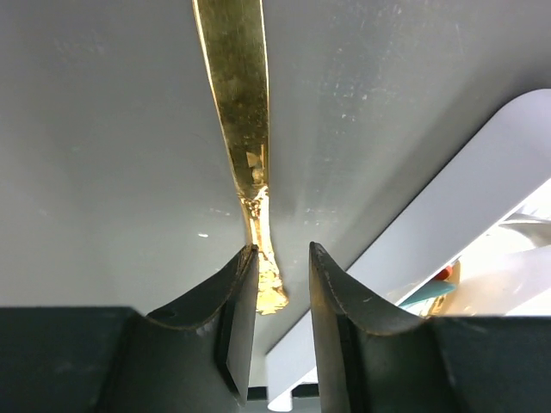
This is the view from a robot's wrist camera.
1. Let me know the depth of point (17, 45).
Depth: 3.8 inches.
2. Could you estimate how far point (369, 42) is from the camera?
Estimated at 4.2 inches.
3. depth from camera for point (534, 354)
Maybe 1.2 inches.
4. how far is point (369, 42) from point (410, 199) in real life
3.1 inches or so.
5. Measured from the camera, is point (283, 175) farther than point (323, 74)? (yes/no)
Yes.
